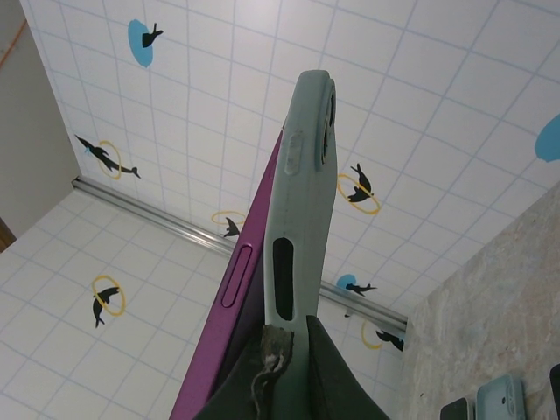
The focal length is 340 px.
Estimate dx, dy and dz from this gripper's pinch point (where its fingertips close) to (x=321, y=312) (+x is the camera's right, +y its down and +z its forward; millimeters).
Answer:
(93, 220, 757)

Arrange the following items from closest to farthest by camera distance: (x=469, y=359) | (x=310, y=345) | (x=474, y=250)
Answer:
1. (x=310, y=345)
2. (x=469, y=359)
3. (x=474, y=250)

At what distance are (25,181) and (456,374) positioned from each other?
2.254 m

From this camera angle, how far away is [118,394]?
2.192ft

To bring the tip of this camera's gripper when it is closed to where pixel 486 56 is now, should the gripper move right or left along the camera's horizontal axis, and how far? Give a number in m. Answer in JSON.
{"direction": "right", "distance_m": 0.246}

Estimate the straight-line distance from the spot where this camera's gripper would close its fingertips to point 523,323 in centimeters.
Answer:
45.1

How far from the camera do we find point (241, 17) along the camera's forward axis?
0.491 meters

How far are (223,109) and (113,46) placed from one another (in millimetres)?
227

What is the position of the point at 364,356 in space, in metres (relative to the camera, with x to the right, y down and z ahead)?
(0.191, 0.344, 0.802)

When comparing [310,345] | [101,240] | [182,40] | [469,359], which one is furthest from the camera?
[101,240]

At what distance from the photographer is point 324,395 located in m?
0.057

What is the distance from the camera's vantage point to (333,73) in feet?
1.639

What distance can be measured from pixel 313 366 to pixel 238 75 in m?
0.555

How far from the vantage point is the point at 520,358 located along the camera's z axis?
40.0 centimetres

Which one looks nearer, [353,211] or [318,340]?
[318,340]

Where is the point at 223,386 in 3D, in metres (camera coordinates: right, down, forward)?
(-0.011, 0.031, 0.060)

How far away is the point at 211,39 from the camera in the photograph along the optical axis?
0.531m

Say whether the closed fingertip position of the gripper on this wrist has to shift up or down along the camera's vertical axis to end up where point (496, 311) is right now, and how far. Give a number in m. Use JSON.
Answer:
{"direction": "down", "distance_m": 0.108}

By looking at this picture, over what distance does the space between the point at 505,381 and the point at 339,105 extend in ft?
1.401

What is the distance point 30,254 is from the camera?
0.805 m

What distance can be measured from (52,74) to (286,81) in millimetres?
529

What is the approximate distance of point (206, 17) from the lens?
50.8 cm

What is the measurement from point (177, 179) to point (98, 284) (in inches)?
12.03

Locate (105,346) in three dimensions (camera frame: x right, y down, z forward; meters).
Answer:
(-0.376, 0.287, 0.717)

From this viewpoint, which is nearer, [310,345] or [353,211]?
[310,345]

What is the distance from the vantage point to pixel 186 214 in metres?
0.891

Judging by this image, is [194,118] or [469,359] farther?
[194,118]
